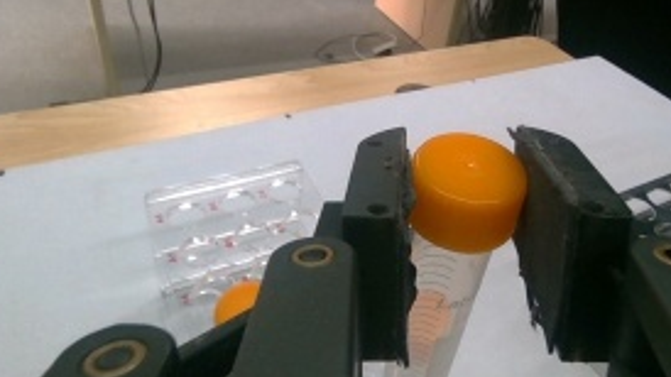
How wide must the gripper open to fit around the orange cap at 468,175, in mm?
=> Best guess: 19 millimetres.
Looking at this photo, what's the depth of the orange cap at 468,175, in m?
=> I'd say 0.097 metres.
